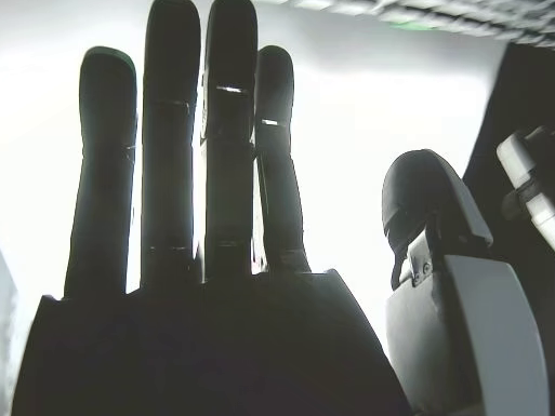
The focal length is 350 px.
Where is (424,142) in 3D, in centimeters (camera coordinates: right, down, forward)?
(18.3, -8.2, 42.6)

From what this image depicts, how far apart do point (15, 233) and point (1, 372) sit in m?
0.213

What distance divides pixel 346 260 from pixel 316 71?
252 mm

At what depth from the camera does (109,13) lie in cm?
26.6

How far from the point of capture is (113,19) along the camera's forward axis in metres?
0.268

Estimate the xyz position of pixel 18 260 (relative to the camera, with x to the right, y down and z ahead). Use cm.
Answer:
(-25.1, 5.1, 32.8)

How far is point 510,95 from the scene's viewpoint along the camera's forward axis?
0.432m

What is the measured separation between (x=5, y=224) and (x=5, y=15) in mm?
173

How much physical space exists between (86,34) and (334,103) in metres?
0.232

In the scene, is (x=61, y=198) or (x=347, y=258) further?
(x=347, y=258)

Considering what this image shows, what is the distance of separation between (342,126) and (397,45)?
0.100 m

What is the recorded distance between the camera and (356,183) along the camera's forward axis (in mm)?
422

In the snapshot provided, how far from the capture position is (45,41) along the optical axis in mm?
260

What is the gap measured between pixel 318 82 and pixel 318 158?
0.265 feet

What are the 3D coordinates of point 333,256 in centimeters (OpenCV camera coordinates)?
(7.6, 6.6, 46.2)

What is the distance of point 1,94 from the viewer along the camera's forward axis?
0.264 metres

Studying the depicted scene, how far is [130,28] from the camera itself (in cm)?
27.5

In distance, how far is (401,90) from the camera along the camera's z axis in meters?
0.384

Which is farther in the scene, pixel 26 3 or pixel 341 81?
pixel 341 81

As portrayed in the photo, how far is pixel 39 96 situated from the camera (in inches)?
10.77

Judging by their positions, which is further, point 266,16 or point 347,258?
point 347,258
